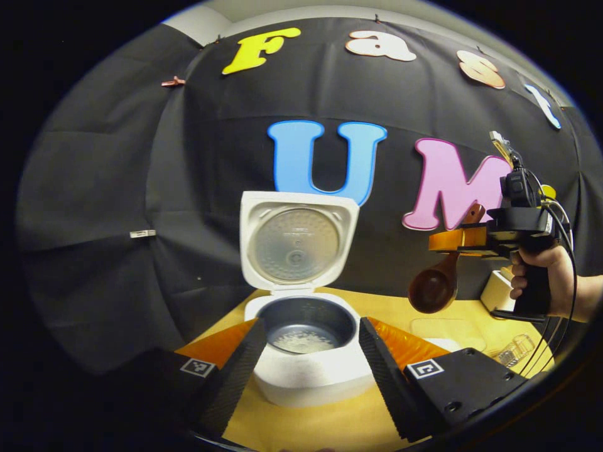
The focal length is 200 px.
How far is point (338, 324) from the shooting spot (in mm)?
394

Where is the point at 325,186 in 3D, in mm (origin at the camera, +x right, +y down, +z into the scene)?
(67, -126, 555)

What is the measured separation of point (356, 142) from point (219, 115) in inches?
18.34

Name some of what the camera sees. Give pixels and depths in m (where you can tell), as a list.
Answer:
- wooden spoon (437,285)
- yellow bench (321,427)
- rice cooker (308,339): 0.408 m

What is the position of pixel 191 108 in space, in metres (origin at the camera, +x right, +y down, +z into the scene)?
(-0.429, -0.512, 0.559)

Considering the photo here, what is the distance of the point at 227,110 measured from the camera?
0.539 meters

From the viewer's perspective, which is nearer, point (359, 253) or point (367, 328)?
point (367, 328)

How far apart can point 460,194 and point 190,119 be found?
3.135 ft

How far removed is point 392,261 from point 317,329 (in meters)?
0.337

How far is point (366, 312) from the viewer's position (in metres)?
0.578

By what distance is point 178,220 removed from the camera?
2.164 feet

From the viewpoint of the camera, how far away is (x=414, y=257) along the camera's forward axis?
56.1 cm

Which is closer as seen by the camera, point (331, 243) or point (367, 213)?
point (331, 243)

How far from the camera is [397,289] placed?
2.049 feet

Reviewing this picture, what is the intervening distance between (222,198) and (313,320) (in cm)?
52.6

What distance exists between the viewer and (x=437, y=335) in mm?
370

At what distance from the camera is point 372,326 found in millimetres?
117
